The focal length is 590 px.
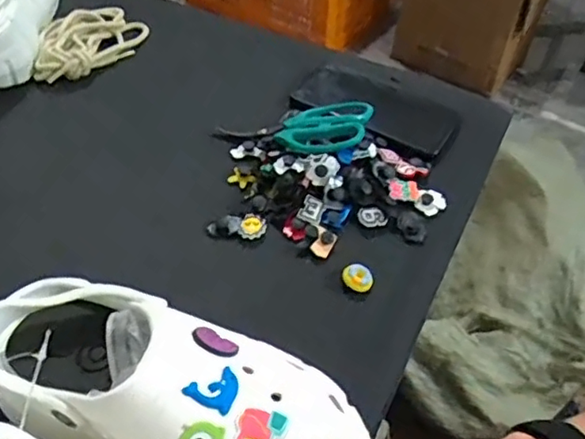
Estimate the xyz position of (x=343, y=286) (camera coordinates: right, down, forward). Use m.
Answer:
(0.040, 0.053, 0.467)

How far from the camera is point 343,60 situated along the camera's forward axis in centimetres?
65.3

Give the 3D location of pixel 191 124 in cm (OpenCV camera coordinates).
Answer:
(-13.9, -13.1, 82.4)

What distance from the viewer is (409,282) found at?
0.48 metres

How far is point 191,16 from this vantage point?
729mm

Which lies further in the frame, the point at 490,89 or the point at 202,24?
the point at 490,89

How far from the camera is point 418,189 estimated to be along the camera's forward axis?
52.5cm

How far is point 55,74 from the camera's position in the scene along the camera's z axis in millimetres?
617

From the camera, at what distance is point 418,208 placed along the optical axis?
0.52 m

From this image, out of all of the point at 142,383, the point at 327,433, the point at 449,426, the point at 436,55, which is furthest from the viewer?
the point at 436,55

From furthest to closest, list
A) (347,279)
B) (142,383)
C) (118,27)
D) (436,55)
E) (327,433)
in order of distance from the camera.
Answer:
(436,55) > (118,27) > (347,279) > (327,433) > (142,383)

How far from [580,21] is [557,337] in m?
1.57

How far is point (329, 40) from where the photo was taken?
196.0cm

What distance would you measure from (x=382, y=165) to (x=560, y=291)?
0.67 metres

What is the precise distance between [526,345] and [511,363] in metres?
0.04

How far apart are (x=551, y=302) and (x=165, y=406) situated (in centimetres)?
91.3

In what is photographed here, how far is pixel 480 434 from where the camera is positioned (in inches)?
37.87

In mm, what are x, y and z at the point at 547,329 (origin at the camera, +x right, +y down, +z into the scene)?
(453, 195, 1036)

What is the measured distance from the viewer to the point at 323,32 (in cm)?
196.0

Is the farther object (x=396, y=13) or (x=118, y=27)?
(x=396, y=13)

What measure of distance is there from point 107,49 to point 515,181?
2.664 ft

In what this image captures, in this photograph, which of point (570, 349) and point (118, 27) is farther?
point (570, 349)

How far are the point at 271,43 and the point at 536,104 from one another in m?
1.35
